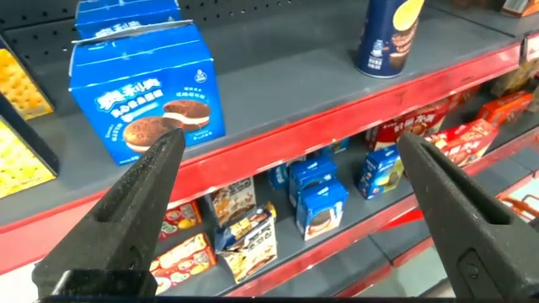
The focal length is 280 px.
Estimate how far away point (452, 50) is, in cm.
41.0
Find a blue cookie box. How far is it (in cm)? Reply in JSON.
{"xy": [312, 172], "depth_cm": 61.4}
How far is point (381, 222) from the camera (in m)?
0.70
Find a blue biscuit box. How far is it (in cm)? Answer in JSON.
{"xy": [382, 169], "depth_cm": 64.3}
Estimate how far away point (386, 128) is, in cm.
76.7
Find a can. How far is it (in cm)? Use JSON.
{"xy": [390, 29], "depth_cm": 31.7}
